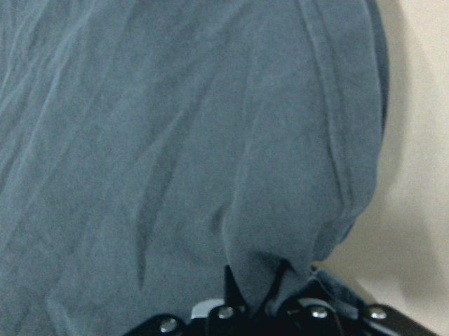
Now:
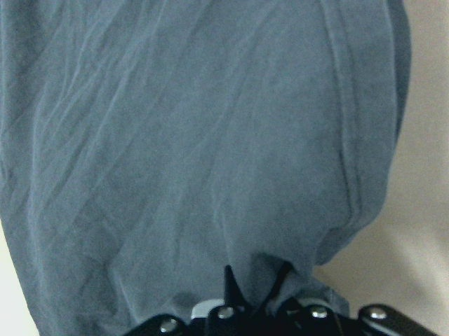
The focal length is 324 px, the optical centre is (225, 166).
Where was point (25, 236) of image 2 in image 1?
out of view
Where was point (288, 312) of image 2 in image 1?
on the gripper
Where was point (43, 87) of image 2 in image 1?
out of view
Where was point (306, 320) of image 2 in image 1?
on the gripper
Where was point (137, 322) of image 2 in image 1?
out of view
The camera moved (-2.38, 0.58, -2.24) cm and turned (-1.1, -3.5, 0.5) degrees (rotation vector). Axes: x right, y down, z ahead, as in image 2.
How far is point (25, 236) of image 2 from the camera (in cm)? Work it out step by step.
Match in image 1: out of view, so can't triangulate
Depth: about 36.2 cm
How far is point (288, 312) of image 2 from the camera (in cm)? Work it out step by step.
Match in image 1: it moves with the camera, so can't triangulate
Depth: about 15.8 cm
